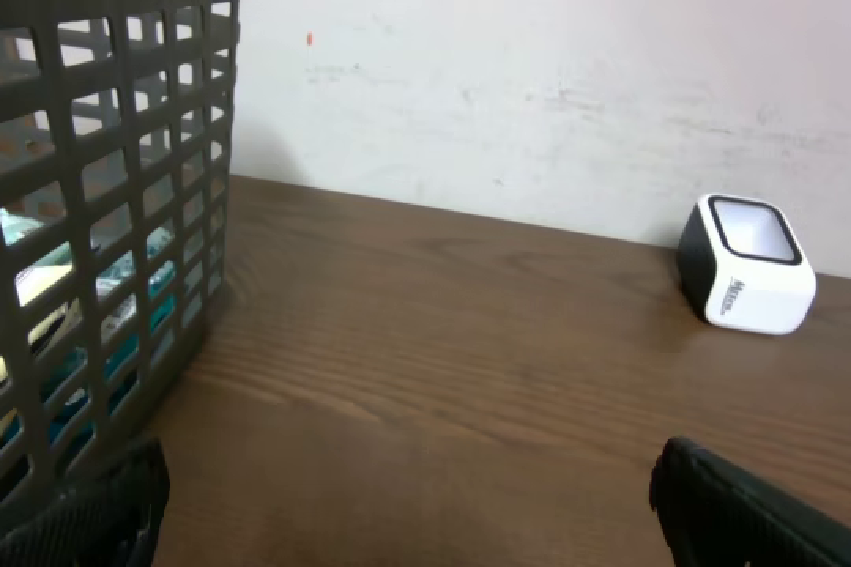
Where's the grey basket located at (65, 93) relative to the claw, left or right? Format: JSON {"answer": "left"}
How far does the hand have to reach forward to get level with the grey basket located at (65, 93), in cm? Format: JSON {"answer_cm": 9.5}
